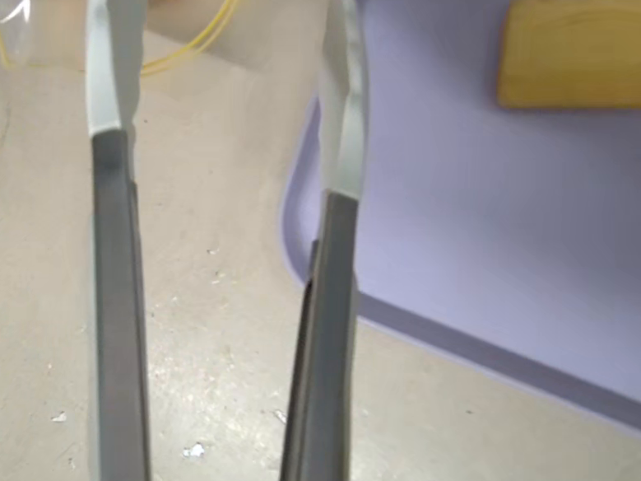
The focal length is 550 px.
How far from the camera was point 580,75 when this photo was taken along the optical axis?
219mm

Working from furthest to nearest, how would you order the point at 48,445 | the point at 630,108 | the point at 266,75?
the point at 48,445, the point at 266,75, the point at 630,108

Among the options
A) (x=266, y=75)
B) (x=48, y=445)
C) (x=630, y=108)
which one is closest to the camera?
(x=630, y=108)

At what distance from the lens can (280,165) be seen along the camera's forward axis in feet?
0.827

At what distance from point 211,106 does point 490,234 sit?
0.131 metres

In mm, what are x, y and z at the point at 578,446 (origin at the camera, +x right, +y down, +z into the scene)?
(93, 73, 226)

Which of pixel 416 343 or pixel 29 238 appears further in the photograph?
pixel 29 238

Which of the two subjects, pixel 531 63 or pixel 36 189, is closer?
pixel 531 63

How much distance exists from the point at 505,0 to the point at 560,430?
15.3cm

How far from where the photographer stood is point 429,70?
239 mm

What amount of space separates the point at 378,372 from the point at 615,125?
0.394ft

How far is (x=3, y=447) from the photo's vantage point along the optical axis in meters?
0.283

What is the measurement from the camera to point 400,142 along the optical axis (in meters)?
0.241

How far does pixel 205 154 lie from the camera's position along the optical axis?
0.260m

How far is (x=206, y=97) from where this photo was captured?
260 mm

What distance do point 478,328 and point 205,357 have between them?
0.392 feet

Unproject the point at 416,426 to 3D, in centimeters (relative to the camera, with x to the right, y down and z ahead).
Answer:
(3.8, 7.2, 23.8)

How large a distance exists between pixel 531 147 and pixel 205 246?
5.46 inches

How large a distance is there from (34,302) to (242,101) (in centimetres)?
15.1

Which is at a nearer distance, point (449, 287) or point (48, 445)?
point (449, 287)

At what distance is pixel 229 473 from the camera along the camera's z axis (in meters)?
0.255

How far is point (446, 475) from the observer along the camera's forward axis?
0.235m

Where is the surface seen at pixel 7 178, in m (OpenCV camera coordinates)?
(-0.174, -0.033, 0.285)
